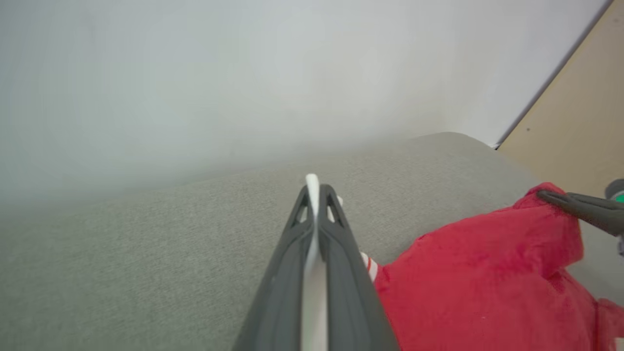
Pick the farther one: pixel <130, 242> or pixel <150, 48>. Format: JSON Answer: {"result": "pixel <150, 48>"}
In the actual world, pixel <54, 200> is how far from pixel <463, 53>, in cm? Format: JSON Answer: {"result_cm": 85.6}
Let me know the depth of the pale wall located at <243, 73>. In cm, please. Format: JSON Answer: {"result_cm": 36.4}
